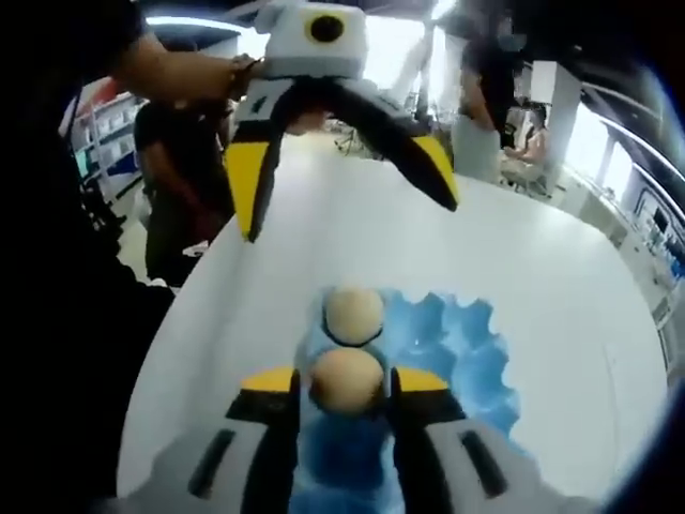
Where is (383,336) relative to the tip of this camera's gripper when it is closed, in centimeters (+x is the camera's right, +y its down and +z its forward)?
(1.3, -1.0, 0.7)

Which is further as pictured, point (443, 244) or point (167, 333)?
point (443, 244)

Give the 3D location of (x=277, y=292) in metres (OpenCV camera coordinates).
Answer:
(-0.062, 0.026, 0.198)

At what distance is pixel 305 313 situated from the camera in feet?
0.60

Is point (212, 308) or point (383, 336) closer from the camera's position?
point (383, 336)

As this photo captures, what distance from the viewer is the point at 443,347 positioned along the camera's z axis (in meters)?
0.13

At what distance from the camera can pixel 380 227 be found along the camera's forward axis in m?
0.28

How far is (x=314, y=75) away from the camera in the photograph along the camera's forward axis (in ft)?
0.39

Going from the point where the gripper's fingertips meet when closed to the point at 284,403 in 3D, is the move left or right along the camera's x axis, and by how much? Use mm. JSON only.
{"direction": "left", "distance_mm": 35}

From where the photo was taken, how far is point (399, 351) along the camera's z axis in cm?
13.1

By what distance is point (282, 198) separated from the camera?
0.32m

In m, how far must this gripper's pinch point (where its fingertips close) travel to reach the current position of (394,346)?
0.02

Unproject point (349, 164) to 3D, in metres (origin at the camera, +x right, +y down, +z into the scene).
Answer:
(0.009, -0.209, 0.440)

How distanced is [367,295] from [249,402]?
0.10 m

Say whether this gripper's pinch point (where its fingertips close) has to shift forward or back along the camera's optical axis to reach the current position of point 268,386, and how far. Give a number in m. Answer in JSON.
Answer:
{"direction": "back", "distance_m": 0.042}

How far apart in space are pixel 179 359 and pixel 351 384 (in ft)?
0.49

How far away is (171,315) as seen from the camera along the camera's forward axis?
16.8cm

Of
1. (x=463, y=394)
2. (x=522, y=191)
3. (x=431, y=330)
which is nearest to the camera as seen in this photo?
(x=463, y=394)

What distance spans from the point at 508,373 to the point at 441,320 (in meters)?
0.09

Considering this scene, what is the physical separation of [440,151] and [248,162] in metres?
0.10

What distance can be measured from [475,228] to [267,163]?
0.31 metres

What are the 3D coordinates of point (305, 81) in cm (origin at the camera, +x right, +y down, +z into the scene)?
(-2.9, -13.2, 12.2)

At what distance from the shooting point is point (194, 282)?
19.9 centimetres

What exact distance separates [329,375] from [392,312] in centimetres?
7.3

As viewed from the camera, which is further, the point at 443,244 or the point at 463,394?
the point at 443,244

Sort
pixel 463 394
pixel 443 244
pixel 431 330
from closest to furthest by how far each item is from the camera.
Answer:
pixel 463 394
pixel 431 330
pixel 443 244

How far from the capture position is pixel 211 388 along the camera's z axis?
0.13m
